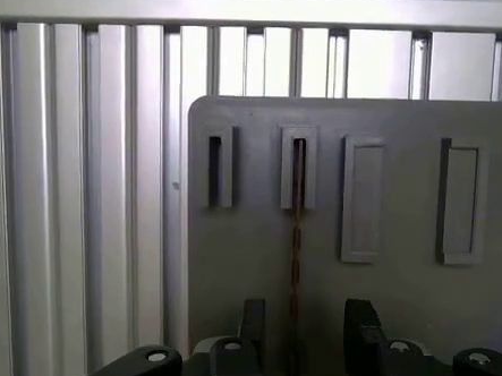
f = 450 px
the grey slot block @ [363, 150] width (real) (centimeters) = 1.7
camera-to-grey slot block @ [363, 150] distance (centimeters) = 20.2
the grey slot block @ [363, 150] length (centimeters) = 5.7
